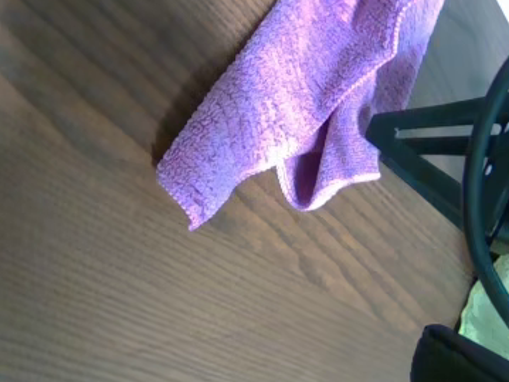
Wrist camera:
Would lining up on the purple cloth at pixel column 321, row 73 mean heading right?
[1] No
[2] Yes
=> [2] Yes
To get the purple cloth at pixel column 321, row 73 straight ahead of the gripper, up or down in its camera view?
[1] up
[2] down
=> [1] up
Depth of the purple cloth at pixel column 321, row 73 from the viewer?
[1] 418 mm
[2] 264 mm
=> [2] 264 mm
